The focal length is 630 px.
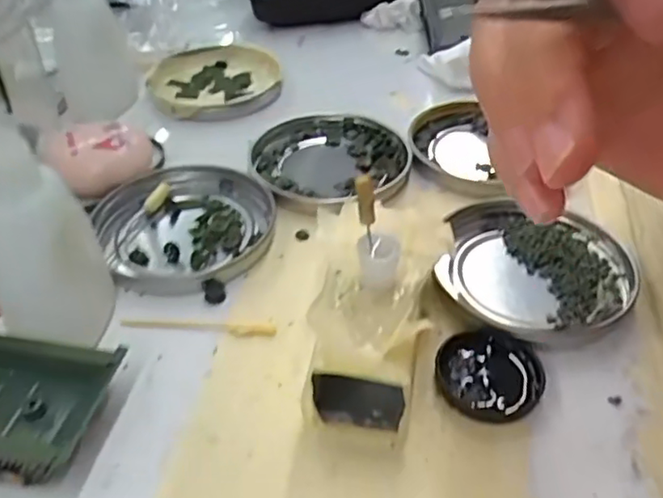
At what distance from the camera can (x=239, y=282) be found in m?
0.254

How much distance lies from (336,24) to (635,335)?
32.0 centimetres

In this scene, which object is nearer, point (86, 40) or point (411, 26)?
point (86, 40)

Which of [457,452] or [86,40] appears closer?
[457,452]

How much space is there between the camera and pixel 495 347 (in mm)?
222

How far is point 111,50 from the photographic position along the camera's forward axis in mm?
356

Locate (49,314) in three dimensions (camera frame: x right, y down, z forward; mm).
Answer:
(-95, 22, 212)

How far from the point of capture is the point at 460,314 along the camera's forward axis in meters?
0.238

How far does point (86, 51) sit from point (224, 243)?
16.4 cm

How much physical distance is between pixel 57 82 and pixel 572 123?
32.7cm

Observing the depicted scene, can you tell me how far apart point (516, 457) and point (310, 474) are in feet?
0.209

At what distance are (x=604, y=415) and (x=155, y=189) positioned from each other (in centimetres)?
21.1

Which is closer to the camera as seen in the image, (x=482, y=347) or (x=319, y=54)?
(x=482, y=347)

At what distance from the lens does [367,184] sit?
0.190 meters

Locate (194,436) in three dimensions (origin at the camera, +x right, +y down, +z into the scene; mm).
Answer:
(-45, 61, 204)

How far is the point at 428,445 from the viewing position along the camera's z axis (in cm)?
19.9

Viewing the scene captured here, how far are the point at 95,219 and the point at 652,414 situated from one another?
0.237 meters

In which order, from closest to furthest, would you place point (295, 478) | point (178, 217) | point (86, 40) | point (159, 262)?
point (295, 478) → point (159, 262) → point (178, 217) → point (86, 40)

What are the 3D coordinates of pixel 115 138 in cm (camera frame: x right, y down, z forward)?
(-10.2, -5.2, 29.5)

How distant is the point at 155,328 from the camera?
0.236 metres

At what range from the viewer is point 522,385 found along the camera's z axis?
0.210 m

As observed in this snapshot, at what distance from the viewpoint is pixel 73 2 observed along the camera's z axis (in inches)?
12.90

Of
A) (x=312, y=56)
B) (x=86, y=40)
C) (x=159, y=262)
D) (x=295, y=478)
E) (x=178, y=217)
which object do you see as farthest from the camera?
(x=312, y=56)
